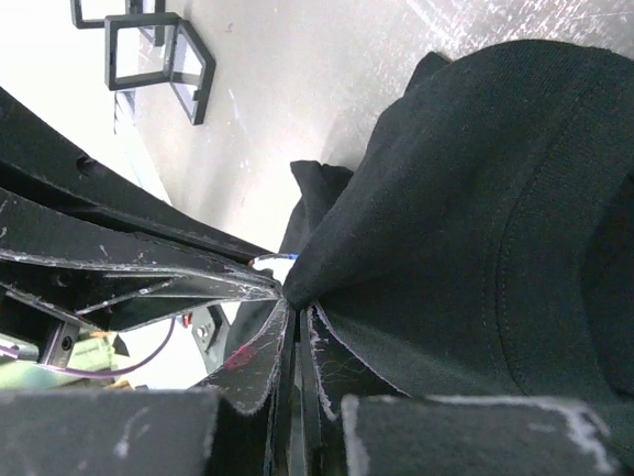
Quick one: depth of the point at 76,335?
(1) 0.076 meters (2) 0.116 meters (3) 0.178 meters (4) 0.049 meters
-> 3
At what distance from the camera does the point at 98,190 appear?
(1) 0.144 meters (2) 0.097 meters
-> 1
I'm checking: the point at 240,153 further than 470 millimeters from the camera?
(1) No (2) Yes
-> 1
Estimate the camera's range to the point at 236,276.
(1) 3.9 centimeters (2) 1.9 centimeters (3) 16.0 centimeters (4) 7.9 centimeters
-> 3
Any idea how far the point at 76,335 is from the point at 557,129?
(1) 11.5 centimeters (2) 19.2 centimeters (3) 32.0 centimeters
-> 2
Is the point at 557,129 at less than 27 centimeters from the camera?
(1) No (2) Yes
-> 2
